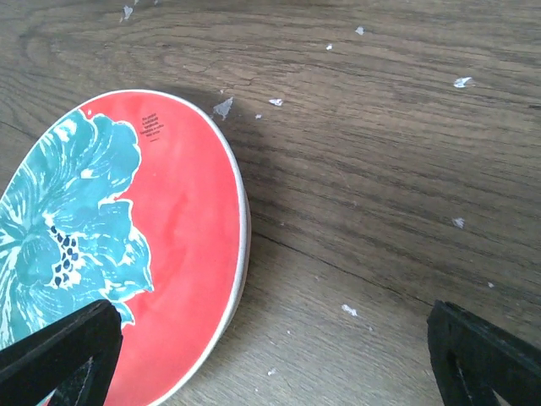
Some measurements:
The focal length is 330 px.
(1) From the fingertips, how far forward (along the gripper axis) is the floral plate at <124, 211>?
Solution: About 13.5 centimetres
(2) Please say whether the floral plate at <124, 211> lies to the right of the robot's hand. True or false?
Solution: False
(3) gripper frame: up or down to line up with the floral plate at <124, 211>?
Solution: Down
